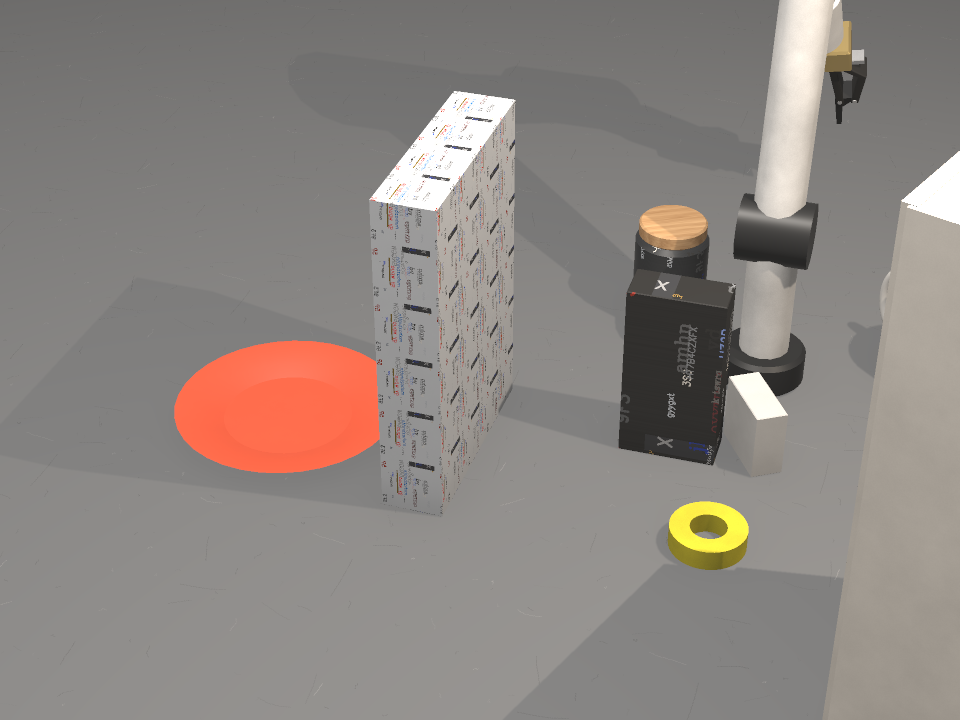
Is point [805, 506] located more distant from the camera compared to point [146, 309]?
[A] No [B] Yes
=> [A] No
Is point [848, 175] located more distant from the camera compared to the box at [755, 424]?
[A] Yes [B] No
=> [A] Yes
Is point [729, 266] located more distant from the camera compared to point [447, 462]?
[A] Yes [B] No
=> [A] Yes
